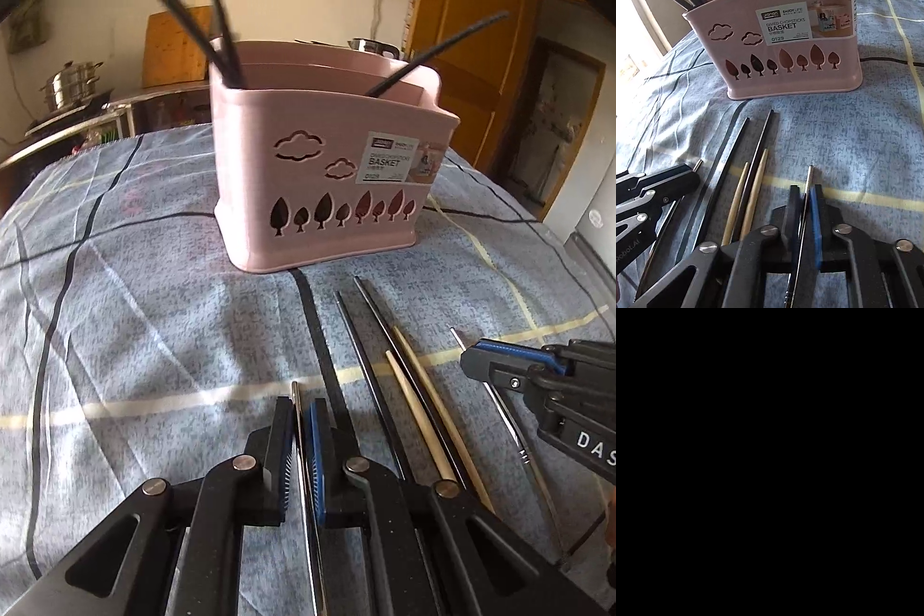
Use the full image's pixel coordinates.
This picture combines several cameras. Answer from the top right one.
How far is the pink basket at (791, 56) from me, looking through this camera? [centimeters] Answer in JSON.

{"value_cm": 15.2}

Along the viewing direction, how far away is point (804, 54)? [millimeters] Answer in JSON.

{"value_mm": 148}

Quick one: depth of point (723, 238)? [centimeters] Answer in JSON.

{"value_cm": 12.9}

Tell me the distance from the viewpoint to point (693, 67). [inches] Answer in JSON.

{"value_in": 11.6}

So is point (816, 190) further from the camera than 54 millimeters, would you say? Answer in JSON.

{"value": true}

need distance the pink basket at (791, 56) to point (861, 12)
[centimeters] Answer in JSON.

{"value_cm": 22.4}

